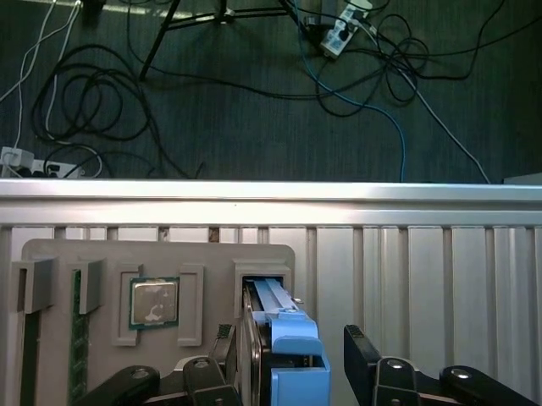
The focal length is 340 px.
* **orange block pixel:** not in this picture
* **camera range to the spot at (x=171, y=73):** 111.0 cm
* **moulded grey plastic tray in frame:** yes
